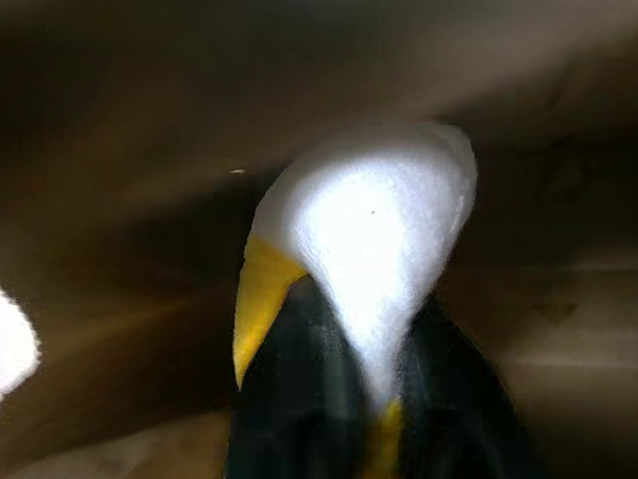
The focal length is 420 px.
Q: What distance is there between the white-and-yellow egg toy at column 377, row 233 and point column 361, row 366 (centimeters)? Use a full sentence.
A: The real-world distance between the white-and-yellow egg toy at column 377, row 233 and point column 361, row 366 is approximately 2.1 cm.
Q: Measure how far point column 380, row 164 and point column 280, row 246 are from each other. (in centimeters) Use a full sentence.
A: The Euclidean distance from point column 380, row 164 to point column 280, row 246 measures 2.5 cm.
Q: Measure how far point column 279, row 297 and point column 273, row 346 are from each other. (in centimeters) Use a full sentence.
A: The actual distance between point column 279, row 297 and point column 273, row 346 is close to 1.3 cm.
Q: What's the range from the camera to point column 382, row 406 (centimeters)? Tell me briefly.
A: The depth of point column 382, row 406 is 6.5 cm.
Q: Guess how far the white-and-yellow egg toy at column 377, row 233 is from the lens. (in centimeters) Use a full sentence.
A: The z-distance from the camera to the white-and-yellow egg toy at column 377, row 233 is 6.7 cm.
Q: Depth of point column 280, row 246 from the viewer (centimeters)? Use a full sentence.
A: Looking through the camera, point column 280, row 246 is about 8.0 cm away.
